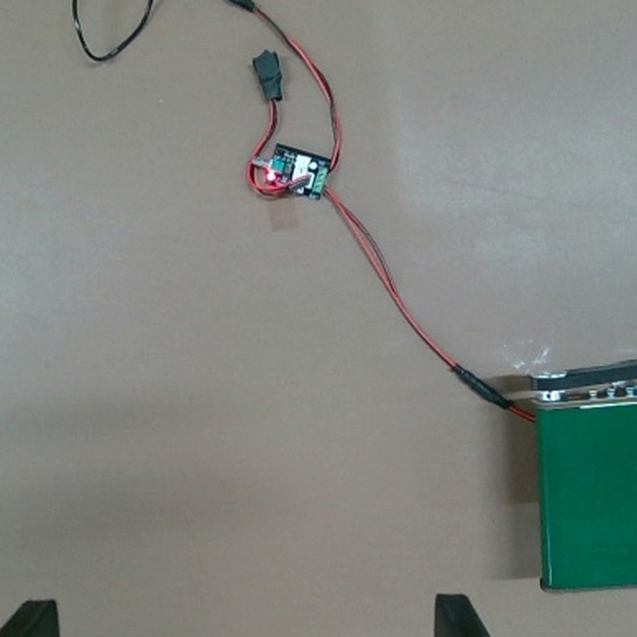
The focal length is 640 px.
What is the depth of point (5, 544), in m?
0.60
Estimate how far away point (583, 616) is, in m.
0.59
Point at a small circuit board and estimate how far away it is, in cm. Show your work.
Pixel: (291, 163)
Edge pixels: (271, 162), (326, 180)
Size in the image = √((326 − 271)² + (180 − 162)²) = 58 px
Real size ≈ 4.9 cm
Depth = focal length × real size / size in the image = 640 × 4.9 / 58 = 54.1 cm
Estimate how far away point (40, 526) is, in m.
0.60
